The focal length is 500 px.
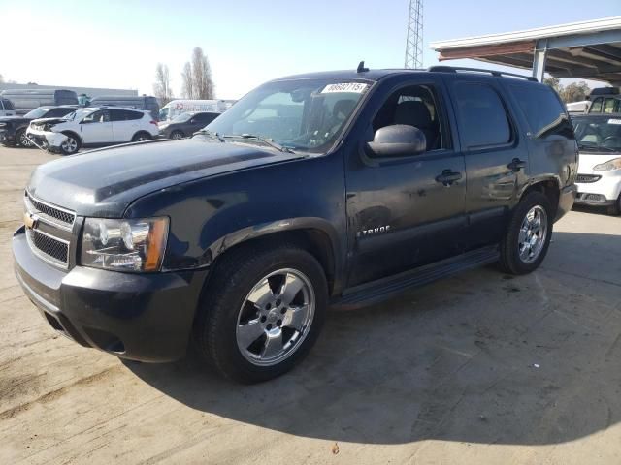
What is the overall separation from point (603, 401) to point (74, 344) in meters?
3.43

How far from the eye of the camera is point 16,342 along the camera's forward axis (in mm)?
3543

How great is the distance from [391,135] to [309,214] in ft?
2.62

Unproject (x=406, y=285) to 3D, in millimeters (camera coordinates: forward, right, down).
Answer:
(3771, 717, 396)

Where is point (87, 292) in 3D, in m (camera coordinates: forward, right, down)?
(2.49, -1.10, 0.30)

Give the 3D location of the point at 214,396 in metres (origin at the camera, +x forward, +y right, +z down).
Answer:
(2.96, -0.56, 0.97)

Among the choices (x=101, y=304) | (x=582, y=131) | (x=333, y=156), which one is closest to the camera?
(x=101, y=304)

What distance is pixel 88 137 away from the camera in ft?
60.8

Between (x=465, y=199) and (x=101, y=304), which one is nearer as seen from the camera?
(x=101, y=304)

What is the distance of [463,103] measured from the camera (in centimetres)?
423

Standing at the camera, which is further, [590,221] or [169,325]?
[590,221]

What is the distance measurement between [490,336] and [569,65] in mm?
21492

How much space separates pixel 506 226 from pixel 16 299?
4.45 m

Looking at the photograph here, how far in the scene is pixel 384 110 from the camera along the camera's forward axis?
372cm

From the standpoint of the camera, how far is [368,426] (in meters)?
2.72

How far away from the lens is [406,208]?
11.9ft

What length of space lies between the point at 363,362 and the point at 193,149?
6.04ft

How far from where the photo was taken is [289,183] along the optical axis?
2961 mm

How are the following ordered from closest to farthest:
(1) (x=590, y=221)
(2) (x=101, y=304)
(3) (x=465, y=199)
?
(2) (x=101, y=304)
(3) (x=465, y=199)
(1) (x=590, y=221)

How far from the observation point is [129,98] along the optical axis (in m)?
41.5

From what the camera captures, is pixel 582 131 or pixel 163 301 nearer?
pixel 163 301

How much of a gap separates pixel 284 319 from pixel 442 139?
6.50 ft

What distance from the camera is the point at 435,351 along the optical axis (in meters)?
3.56
